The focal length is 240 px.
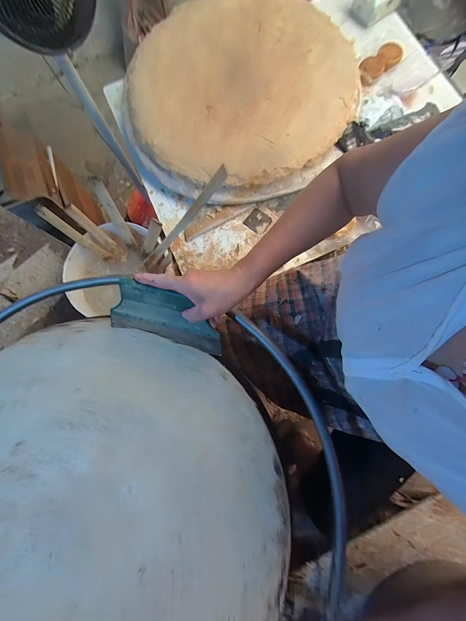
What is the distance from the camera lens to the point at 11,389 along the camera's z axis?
42.9cm

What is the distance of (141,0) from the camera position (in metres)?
1.37

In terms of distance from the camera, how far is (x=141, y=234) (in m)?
0.71

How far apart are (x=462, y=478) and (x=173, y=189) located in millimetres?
771

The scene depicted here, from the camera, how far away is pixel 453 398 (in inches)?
8.51

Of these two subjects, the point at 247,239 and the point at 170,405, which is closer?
the point at 170,405

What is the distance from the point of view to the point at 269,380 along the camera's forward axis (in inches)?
24.96

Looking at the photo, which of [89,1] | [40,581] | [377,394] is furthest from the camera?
[89,1]

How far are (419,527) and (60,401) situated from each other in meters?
0.82

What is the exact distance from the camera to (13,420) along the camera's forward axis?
0.42 m

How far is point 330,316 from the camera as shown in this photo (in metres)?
0.47

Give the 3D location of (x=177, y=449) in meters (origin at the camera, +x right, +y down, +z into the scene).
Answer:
(-0.092, 0.229, 0.397)

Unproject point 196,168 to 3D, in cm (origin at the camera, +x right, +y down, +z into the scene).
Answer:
(-9.7, -37.8, 63.9)

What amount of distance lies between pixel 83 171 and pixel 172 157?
1.25m

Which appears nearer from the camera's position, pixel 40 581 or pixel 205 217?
pixel 40 581

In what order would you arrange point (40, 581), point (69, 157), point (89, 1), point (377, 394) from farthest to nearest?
point (69, 157)
point (89, 1)
point (40, 581)
point (377, 394)

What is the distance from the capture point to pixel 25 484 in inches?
15.43

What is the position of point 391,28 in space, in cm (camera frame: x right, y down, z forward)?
(52.6, -93.9, 80.0)

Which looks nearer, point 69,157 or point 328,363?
point 328,363

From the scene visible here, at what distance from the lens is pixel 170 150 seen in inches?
25.43

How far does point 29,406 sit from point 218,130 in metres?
0.77

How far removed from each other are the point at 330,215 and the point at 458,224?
0.16 m

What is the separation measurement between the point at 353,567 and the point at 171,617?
428 mm
